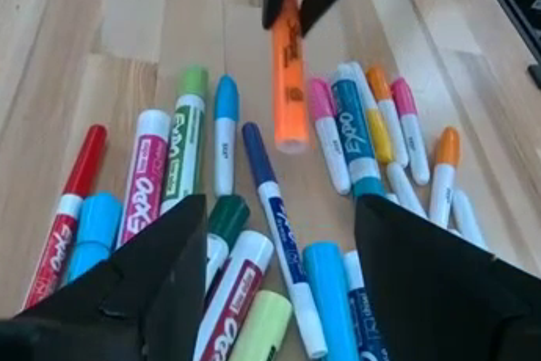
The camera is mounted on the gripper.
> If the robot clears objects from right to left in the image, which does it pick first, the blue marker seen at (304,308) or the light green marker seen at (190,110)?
The blue marker
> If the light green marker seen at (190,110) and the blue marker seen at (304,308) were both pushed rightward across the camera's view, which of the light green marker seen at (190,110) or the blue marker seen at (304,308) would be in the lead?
The blue marker
